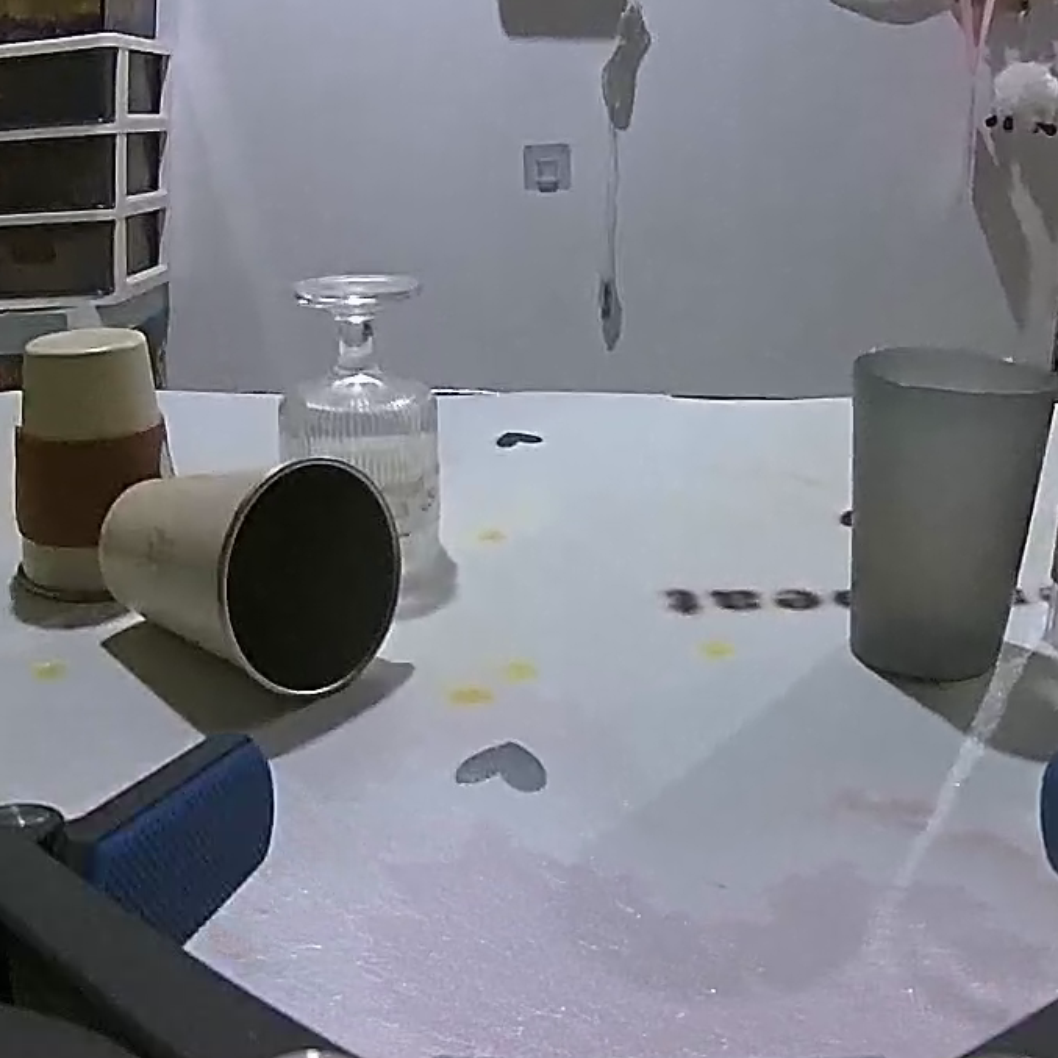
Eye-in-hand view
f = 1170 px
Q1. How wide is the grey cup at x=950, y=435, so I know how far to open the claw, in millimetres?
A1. The real-world width of the grey cup at x=950, y=435 is close to 65 millimetres.

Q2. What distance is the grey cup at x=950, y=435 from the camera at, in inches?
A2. The distance between the lens and the grey cup at x=950, y=435 is 15.2 inches.

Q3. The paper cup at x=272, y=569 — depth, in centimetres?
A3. The paper cup at x=272, y=569 appears at a camera distance of 40.4 centimetres.

